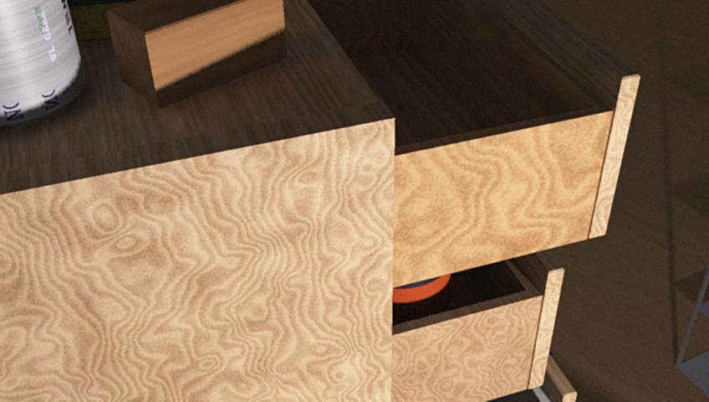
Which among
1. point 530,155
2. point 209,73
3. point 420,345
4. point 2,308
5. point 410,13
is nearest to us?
point 2,308

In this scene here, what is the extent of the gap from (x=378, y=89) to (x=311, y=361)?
29.5 cm

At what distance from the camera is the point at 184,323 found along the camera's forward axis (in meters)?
0.41

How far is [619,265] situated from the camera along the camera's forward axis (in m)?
2.33

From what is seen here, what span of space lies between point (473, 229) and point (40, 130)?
0.825 ft

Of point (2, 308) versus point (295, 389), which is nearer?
point (2, 308)

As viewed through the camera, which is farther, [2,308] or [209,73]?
[209,73]

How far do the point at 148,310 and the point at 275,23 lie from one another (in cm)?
16.1

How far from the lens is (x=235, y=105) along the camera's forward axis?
39.5 cm

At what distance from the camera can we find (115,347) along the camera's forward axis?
0.41 m

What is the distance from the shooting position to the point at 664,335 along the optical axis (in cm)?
211.1

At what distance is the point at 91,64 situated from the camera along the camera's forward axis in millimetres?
433

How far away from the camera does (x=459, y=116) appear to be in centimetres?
64.5

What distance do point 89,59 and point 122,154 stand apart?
10.3 centimetres

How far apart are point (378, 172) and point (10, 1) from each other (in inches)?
7.24

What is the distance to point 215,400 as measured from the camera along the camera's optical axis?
455 mm

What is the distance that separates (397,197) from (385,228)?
1.35 inches

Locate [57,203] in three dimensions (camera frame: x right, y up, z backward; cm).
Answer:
(-13.0, -0.1, -34.9)

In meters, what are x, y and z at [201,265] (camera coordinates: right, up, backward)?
(-0.076, -0.032, -0.395)

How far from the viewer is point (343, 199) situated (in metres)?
0.40

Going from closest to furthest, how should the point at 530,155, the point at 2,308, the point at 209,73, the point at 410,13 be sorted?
the point at 2,308 → the point at 209,73 → the point at 530,155 → the point at 410,13

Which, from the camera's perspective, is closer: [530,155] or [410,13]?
[530,155]

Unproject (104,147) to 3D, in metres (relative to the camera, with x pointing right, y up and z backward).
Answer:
(-0.115, 0.024, -0.366)
